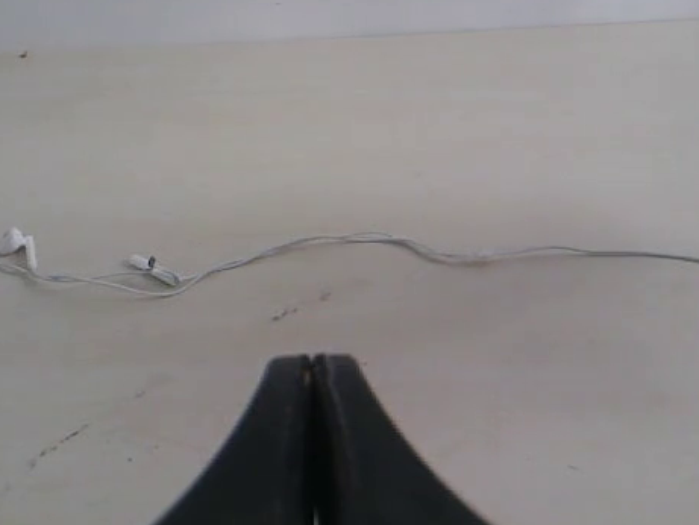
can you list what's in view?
there's a set of white wired earphones, a pale scuffed surface and the dark gripper fingers.
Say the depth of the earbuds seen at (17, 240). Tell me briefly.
The depth is 44.2 cm.
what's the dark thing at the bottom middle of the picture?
the gripper's fingers
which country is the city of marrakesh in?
marrakesh is in morocco.
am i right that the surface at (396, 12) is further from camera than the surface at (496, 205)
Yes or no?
Yes.
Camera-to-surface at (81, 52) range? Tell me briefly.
Depth: 66.8 cm.
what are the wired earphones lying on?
they're lying on a flat, pale beige surface with some dark marks on it.
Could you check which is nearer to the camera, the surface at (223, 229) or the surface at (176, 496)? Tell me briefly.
It's the surface at (176, 496).
